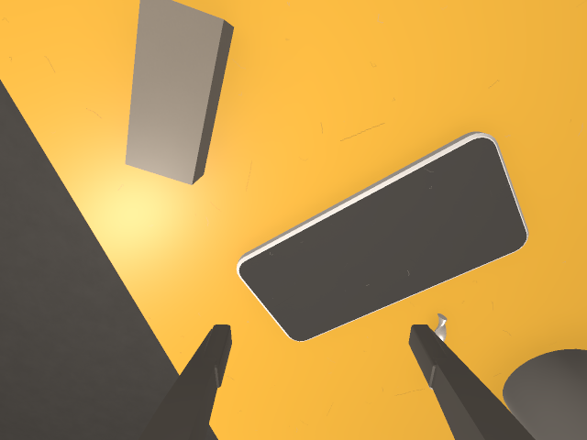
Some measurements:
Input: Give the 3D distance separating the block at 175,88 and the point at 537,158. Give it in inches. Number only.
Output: 7.3
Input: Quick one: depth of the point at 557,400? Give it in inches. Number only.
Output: 7.6
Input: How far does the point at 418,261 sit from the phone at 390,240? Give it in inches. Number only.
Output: 0.9
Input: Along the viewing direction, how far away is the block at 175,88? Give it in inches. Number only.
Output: 5.3
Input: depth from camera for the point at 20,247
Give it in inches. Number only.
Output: 36.3
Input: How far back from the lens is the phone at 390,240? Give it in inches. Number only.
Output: 6.9
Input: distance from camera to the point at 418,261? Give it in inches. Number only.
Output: 7.1
